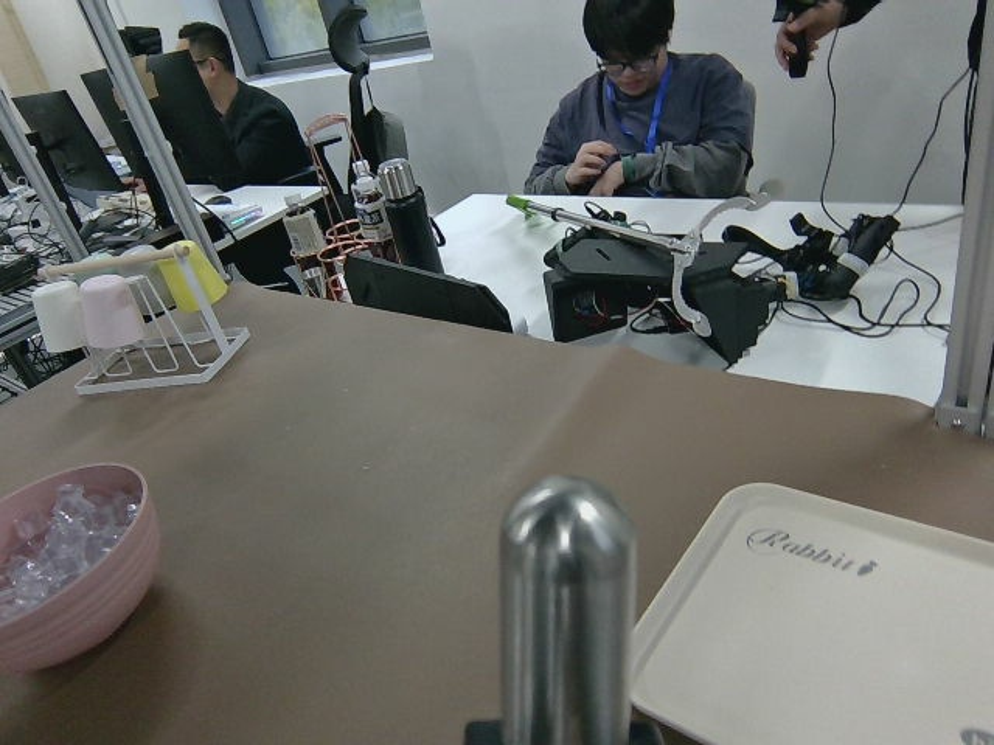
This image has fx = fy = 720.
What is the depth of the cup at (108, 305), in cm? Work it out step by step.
Physical size ≈ 9.6 cm
Edges: (102, 275), (118, 346)
Apparent size = sqrt((118 - 102)^2 + (346 - 275)^2) = 73 px
Distance = focal length * physical size / apparent size = 720 * 9.6 / 73 = 94.7 cm
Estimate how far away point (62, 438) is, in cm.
94.9
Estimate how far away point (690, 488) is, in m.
0.608
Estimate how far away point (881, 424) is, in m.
0.619
